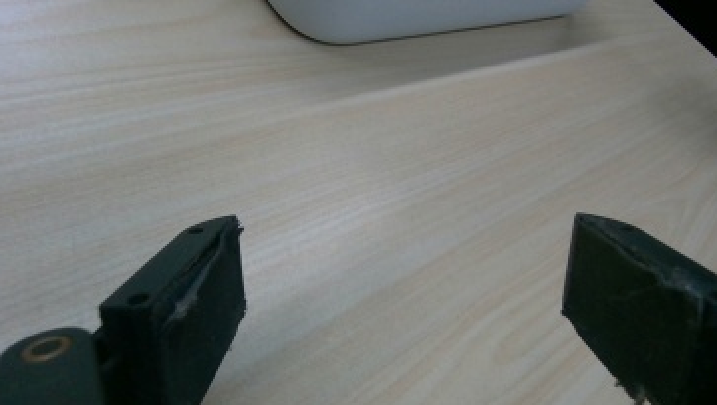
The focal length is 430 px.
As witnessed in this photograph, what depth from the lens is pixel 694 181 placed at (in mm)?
306

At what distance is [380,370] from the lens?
13.8cm

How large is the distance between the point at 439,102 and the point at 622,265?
173 millimetres

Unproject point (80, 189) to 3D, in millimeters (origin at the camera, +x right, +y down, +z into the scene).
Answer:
(-84, -4, 132)

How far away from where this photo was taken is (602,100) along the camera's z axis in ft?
1.059

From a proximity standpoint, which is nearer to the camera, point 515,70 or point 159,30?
point 159,30

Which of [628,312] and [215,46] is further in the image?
[215,46]

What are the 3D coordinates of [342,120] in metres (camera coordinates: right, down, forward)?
(-0.007, -0.037, 0.197)

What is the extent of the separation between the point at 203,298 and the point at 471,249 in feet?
0.430

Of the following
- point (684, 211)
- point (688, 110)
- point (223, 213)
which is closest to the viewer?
point (223, 213)

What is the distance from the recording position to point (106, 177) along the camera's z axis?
137 millimetres

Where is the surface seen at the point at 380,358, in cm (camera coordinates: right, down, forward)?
(0.7, 5.1, 14.0)

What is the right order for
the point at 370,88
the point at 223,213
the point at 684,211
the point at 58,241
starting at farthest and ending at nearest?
the point at 684,211
the point at 370,88
the point at 223,213
the point at 58,241

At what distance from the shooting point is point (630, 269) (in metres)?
0.073

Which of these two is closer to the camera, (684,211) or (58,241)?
(58,241)

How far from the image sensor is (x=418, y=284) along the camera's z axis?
162 millimetres

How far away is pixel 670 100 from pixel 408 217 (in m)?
0.338

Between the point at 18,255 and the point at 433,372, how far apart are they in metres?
0.127

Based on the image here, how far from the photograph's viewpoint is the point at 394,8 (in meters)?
0.216

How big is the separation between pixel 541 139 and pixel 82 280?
0.781ft

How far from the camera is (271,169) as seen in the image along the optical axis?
0.165 metres

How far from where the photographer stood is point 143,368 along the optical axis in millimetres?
64

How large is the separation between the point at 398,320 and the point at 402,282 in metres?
0.015
